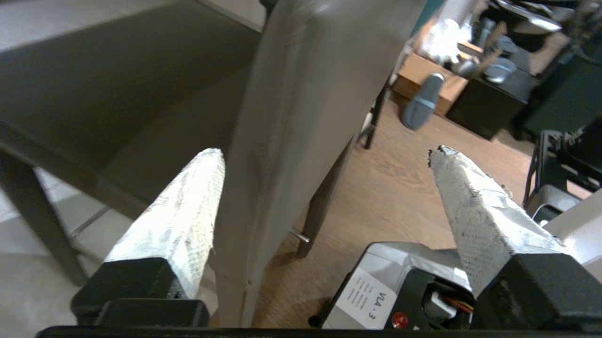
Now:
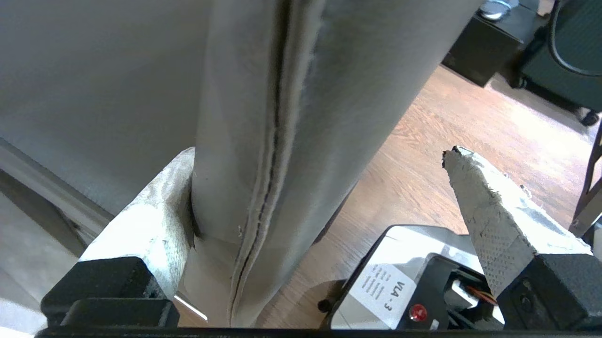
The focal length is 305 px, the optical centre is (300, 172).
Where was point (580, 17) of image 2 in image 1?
[572, 80]
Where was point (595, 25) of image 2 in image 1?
[586, 87]
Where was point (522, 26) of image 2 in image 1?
[520, 87]
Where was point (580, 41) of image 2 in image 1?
[575, 100]
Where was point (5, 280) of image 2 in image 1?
out of view
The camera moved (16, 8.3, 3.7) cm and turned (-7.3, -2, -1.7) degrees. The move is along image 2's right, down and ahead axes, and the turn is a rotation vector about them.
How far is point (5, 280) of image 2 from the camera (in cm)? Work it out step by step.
In image 1: out of view, so can't triangulate
Estimated depth: about 63.9 cm
